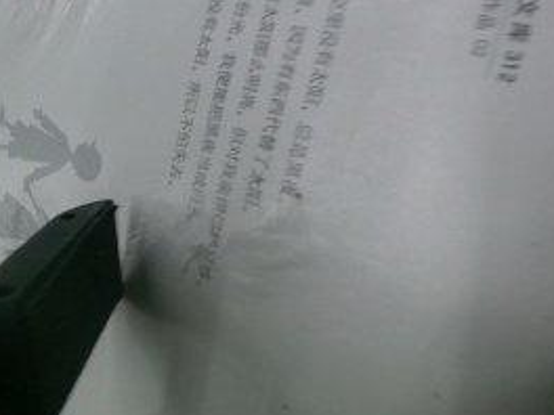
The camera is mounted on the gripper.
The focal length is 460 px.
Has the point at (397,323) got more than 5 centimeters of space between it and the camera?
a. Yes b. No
a

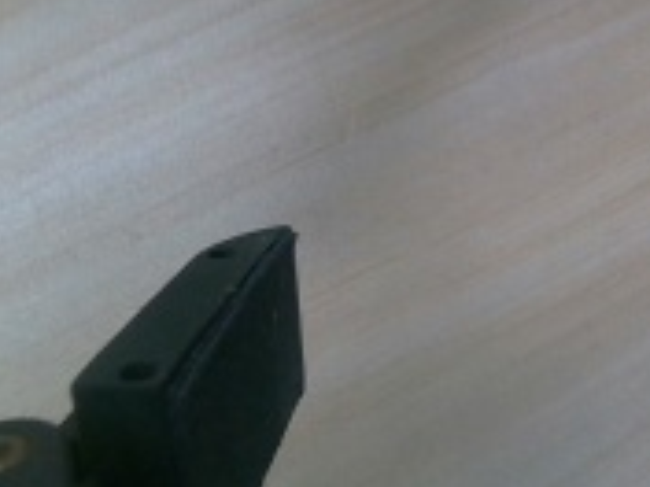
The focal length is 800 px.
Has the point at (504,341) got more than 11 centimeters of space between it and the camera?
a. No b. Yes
b

